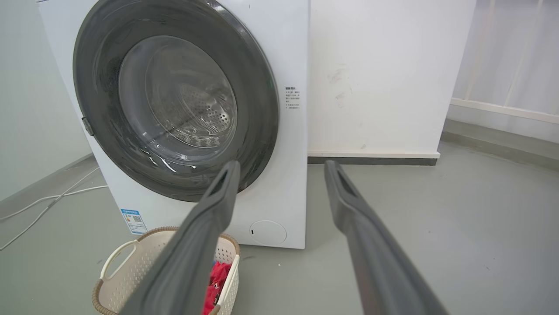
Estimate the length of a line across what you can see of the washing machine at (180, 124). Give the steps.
Actual size: about 54.7 cm
Edges: (81, 124), (306, 124)
Size in pixels = 306 - 81 = 225 px
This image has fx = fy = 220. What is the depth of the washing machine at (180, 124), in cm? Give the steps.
Depth = focal length * actual size / size in pixels = 220 * 54.7 / 225 = 53.5 cm
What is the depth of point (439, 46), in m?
0.88
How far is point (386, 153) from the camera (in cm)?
112.0
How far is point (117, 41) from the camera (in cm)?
43.7
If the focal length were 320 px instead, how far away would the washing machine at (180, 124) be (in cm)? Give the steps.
Depth = focal length * actual size / size in pixels = 320 * 54.7 / 225 = 77.8 cm
